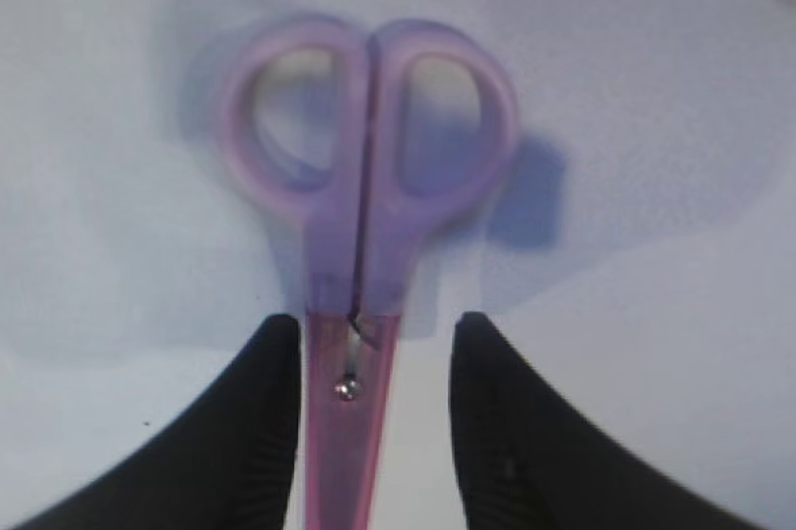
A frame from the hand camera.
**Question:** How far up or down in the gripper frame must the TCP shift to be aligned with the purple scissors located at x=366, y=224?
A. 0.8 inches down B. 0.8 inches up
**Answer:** B

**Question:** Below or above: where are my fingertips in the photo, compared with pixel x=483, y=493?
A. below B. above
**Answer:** B

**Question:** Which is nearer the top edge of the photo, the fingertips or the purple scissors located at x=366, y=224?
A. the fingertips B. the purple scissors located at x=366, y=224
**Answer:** B

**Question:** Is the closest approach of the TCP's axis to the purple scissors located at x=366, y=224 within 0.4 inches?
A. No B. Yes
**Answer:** A

